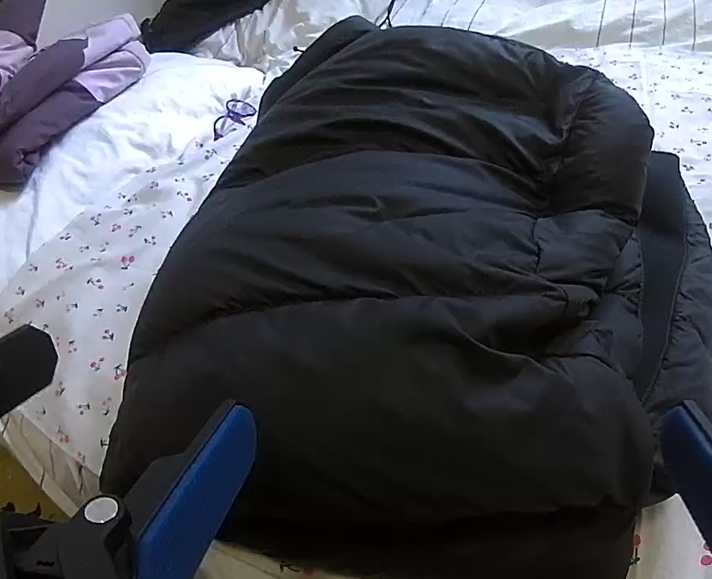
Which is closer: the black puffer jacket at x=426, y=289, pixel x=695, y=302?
the black puffer jacket at x=426, y=289

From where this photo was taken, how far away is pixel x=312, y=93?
0.297 m

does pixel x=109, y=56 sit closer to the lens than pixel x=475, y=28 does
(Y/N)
Y

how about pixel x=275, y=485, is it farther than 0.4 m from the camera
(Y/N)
N

